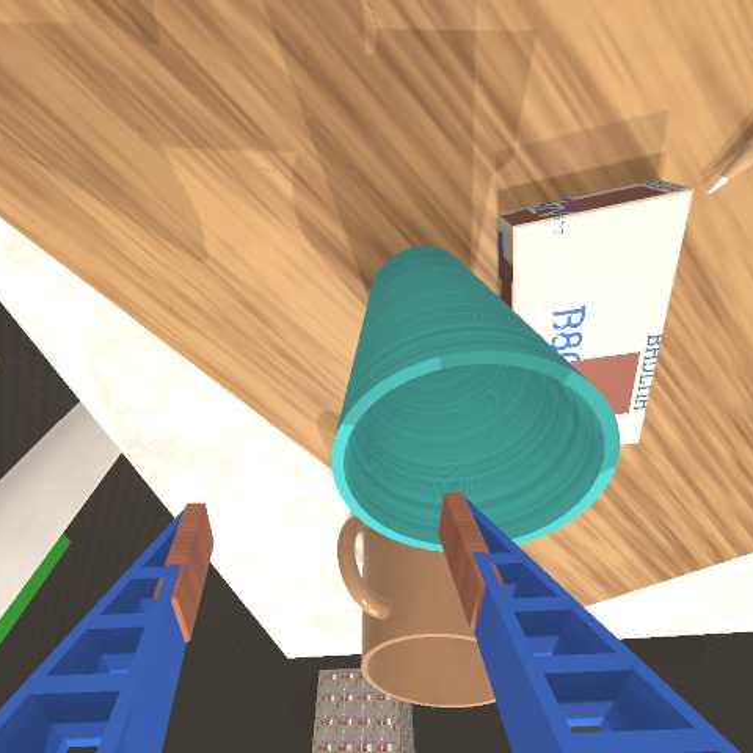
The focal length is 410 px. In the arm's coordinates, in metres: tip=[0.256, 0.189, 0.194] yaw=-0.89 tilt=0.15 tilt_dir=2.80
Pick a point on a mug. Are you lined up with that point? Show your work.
Mug: at (411, 614)
Going straight down, the gripper lands at: (346, 330)
Error right in the image ≈ 0.038 m
Error up in the image ≈ -0.123 m
Image right, in the arm's axes = (cos(yaw), sin(yaw)) = (cos(-0.89), sin(-0.89)) = (0.629, -0.777)
Image up, in the arm's axes = (-sin(yaw), cos(yaw)) = (0.777, 0.629)
Move = error right · image right + error up · image up = 0.038 · (0.629, -0.777) + (-0.123) · (0.777, 0.629) = (-0.072, -0.107) m
New position = tip + move = (0.256, 0.189) + (-0.072, -0.107) = (0.184, 0.082) m
Length of the move = √((-0.072)² + (-0.107)²) = 0.129 m
Lined up (within 0.02 m)? 0.129 ≥ 0.02, so no
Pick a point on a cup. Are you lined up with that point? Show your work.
Cup: at (465, 411)
Going straight down, the gripper lands at: (346, 330)
Error right in the image ≈ 0.047 m
Error up in the image ≈ -0.002 m
Image right, in the arm's axes = (cos(yaw), sin(yaw)) = (cos(-0.89), sin(-0.89)) = (0.629, -0.777)
Image up, in the arm's axes = (-sin(yaw), cos(yaw)) = (0.777, 0.629)
Move = error right · image right + error up · image up = 0.047 · (0.629, -0.777) + (-0.002) · (0.777, 0.629) = (0.028, -0.038) m
New position = tip + move = (0.256, 0.189) + (0.028, -0.038) = (0.284, 0.151) m
Length of the move = √(0.028² + (-0.038)²) = 0.047 m
Lined up (within 0.02 m)? 0.047 ≥ 0.02, so no
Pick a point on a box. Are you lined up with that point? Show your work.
Box: at (600, 283)
Going straight down, the gripper lands at: (346, 330)
Error right in the image ≈ 0.099 m
Error up in the image ≈ 0.033 m
Image right, in the arm's axes = (cos(yaw), sin(yaw)) = (cos(-0.89), sin(-0.89)) = (0.629, -0.777)
Image up, in the arm's axes = (-sin(yaw), cos(yaw)) = (0.777, 0.629)
Move = error right · image right + error up · image up = 0.099 · (0.629, -0.777) + 0.033 · (0.777, 0.629) = (0.088, -0.056) m
New position = tip + move = (0.256, 0.189) + (0.088, -0.056) = (0.344, 0.133) m
Length of the move = √(0.088² + (-0.056)²) = 0.104 m
Lined up (within 0.02 m)? 0.104 ≥ 0.02, so no
